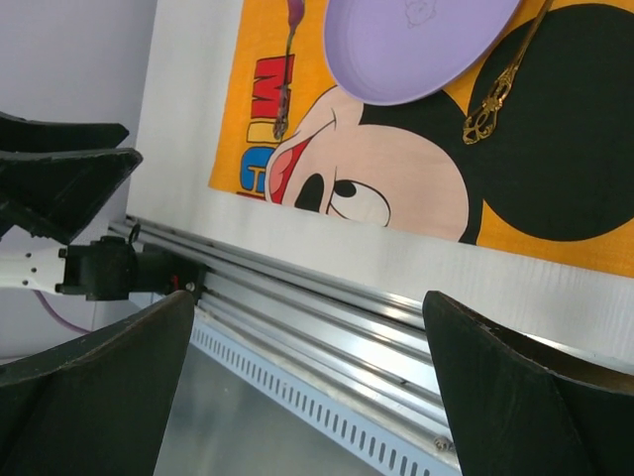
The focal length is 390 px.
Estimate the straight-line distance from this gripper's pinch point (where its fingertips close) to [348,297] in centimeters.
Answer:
24.4

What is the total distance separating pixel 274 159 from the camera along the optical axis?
1.553 feet

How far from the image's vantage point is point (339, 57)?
0.405 meters

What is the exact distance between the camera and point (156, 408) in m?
0.113

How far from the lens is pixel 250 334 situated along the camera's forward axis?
1.586 ft

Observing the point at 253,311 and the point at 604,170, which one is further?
the point at 253,311

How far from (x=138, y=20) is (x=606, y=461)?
38.54 inches

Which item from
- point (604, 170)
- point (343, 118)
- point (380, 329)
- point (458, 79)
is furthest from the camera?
point (343, 118)

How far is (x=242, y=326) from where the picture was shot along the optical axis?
493 millimetres

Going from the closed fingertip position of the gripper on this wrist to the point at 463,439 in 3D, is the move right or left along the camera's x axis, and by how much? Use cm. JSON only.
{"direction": "right", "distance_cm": 4.6}

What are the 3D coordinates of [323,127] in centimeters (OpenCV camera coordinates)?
(0.7, -12.4, 42.4)

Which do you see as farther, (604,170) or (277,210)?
(277,210)

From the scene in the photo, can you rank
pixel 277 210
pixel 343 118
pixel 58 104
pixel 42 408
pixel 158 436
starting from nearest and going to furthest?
pixel 42 408
pixel 158 436
pixel 343 118
pixel 277 210
pixel 58 104

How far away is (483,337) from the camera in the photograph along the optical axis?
0.319 ft

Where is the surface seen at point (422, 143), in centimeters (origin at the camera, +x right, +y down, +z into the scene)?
(9.3, -8.6, 34.0)

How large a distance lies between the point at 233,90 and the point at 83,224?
327 millimetres

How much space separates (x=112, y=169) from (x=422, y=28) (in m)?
0.288

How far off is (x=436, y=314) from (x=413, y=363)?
219 mm

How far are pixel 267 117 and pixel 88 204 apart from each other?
0.259 meters

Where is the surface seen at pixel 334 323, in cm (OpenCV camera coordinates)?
(1.8, 8.4, 39.6)

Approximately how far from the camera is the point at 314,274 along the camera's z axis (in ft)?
1.383

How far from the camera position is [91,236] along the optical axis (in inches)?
32.33

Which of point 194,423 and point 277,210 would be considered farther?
point 194,423

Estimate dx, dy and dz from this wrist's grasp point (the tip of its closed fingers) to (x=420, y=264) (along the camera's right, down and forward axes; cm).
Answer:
(9.3, 0.0, 18.6)

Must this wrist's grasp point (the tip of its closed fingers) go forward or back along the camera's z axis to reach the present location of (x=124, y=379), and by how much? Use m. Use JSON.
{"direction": "back", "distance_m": 0.055}

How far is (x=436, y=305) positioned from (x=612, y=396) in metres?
0.079

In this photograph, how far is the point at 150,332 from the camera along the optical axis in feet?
0.354
